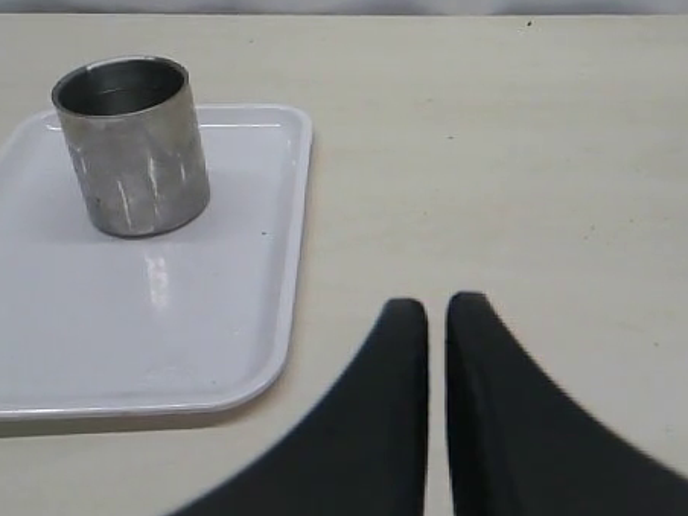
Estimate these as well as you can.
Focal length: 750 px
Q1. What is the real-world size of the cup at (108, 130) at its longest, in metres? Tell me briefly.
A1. Around 0.105 meters long.

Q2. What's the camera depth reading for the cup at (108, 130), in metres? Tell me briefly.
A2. I'd say 0.396 meters.

